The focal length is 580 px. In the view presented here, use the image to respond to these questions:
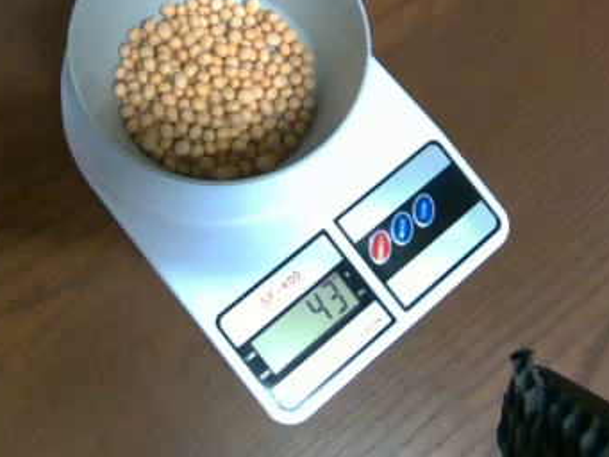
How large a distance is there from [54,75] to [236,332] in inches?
6.61

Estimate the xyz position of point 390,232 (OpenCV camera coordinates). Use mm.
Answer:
(40, 2, 287)

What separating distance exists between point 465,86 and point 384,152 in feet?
0.242

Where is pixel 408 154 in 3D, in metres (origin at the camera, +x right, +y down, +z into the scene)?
(0.050, -0.037, 0.293)

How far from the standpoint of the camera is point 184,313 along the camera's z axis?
0.283 meters

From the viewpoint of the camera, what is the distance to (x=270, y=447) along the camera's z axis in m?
0.278

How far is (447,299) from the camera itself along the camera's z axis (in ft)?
0.994

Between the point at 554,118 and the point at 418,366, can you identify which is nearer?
the point at 418,366

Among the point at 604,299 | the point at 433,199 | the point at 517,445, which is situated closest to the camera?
the point at 517,445

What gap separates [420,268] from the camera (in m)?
0.289

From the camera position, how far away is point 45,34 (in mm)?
298

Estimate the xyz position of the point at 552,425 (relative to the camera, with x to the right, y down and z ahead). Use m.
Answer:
(0.036, 0.029, 0.092)

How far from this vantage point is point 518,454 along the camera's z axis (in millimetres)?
103

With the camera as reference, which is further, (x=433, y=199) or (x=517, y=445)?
(x=433, y=199)

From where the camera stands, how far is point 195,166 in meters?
0.249

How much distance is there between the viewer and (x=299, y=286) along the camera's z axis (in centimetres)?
27.4

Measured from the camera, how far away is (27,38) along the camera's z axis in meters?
0.296

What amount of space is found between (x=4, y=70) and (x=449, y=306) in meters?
0.263

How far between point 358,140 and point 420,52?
7.7 centimetres

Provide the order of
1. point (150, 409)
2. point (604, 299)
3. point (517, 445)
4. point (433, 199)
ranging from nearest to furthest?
1. point (517, 445)
2. point (150, 409)
3. point (433, 199)
4. point (604, 299)

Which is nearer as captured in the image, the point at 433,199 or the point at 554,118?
the point at 433,199

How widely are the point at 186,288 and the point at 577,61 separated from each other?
0.831ft

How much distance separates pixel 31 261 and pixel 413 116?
20.4 cm
